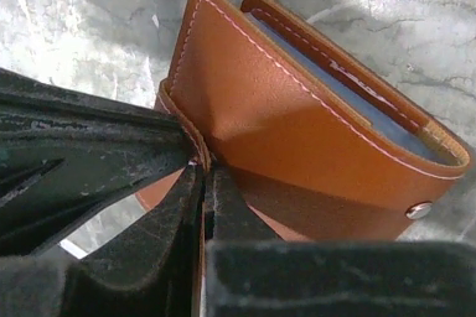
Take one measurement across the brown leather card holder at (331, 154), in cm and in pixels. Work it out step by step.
Actual span ≈ 7.7 cm
Opposite edges: (177, 41), (413, 219)
Span in pixels = √((413 - 177)² + (219 - 41)²) = 296 px
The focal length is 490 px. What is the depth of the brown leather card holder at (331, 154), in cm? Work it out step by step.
Depth = focal length × actual span / span in pixels = 490 × 7.7 / 296 = 12.7 cm
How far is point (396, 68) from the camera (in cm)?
11.8
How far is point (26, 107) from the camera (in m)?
0.12
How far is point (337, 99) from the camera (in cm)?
11.1
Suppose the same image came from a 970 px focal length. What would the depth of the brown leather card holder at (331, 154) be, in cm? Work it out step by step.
Depth = focal length × actual span / span in pixels = 970 × 7.7 / 296 = 25.2 cm
